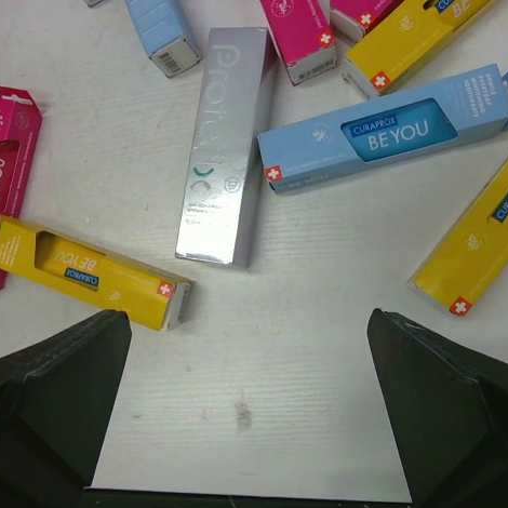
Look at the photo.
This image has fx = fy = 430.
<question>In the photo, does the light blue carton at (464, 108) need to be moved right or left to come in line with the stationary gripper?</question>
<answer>left</answer>
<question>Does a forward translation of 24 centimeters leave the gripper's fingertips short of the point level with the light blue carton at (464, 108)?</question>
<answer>no</answer>
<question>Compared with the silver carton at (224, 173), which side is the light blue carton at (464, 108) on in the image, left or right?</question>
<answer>right</answer>
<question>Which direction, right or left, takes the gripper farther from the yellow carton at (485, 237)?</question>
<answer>left</answer>
